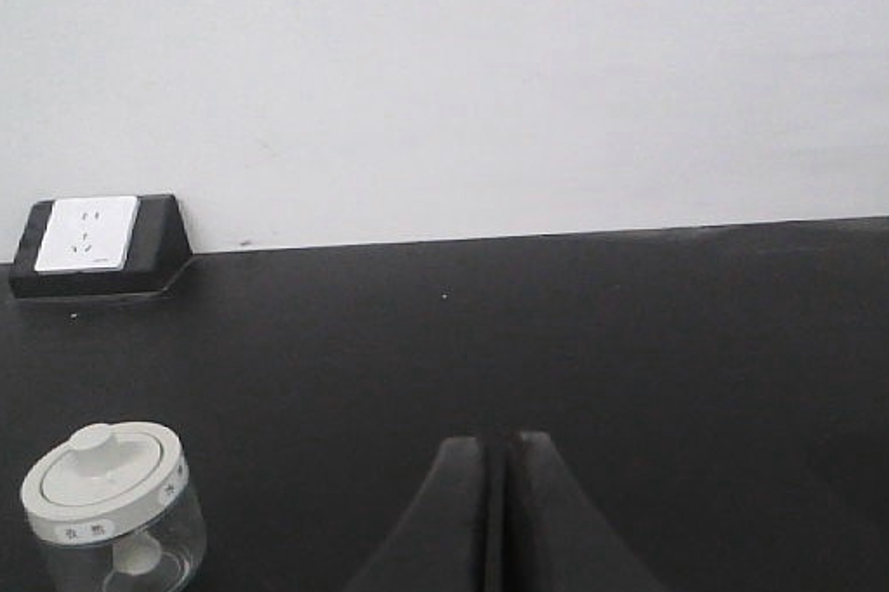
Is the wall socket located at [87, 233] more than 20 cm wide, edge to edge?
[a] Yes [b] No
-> b
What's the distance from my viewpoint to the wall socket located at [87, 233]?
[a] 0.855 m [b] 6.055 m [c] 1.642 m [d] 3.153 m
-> a
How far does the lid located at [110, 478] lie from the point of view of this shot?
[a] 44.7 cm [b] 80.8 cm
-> a
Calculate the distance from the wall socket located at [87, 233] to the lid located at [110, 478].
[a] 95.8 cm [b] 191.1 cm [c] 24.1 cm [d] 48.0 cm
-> d
